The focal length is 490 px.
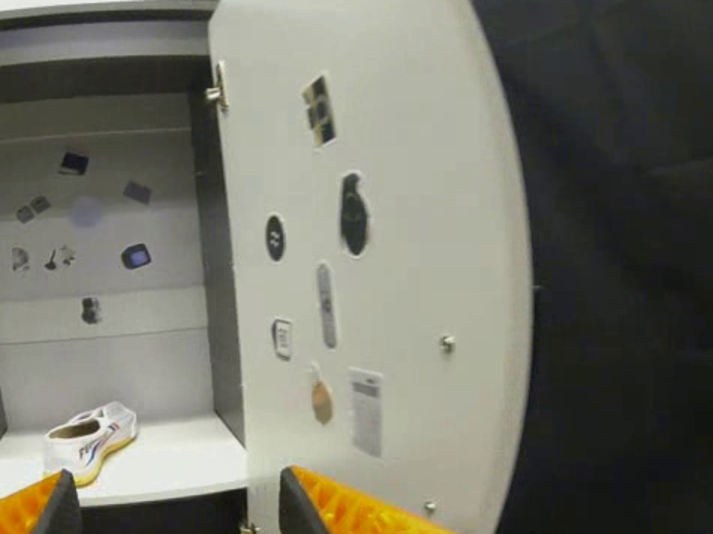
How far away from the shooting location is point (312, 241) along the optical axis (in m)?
0.337

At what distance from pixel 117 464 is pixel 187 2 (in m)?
0.661

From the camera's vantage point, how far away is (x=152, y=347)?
0.717m

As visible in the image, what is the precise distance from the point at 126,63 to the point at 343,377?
0.493 metres

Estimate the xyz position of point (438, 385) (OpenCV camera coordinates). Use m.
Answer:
(0.041, 0.061, 0.224)

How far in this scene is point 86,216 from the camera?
0.678m

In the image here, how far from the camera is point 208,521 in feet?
2.190

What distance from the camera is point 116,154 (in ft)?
2.327

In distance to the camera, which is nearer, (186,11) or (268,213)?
(268,213)

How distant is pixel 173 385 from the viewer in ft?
2.398

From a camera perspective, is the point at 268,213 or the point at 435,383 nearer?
the point at 435,383

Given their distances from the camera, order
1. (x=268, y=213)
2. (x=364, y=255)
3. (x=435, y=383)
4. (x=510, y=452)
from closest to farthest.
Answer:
(x=510, y=452) → (x=435, y=383) → (x=364, y=255) → (x=268, y=213)

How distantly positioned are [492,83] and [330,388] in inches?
9.31

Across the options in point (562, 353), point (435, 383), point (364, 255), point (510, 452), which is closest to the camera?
point (510, 452)

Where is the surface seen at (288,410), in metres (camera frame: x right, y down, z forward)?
(-0.051, 0.138, 0.395)

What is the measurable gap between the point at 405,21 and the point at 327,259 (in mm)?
175

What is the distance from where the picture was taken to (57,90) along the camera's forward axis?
0.585m

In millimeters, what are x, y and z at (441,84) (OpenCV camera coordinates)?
(43, -89, 201)

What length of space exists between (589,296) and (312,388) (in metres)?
0.868

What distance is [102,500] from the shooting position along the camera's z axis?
422mm

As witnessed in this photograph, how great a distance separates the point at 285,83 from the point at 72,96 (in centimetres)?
51.8

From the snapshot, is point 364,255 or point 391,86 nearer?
point 391,86

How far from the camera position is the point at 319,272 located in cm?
33.0
